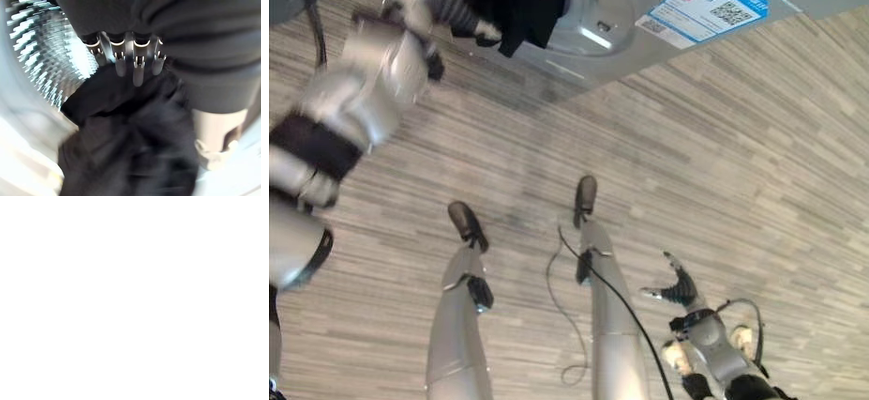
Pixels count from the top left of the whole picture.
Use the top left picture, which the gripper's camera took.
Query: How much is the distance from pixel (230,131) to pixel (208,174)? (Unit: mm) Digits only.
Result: 103
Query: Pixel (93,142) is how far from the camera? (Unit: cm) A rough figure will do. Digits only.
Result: 16
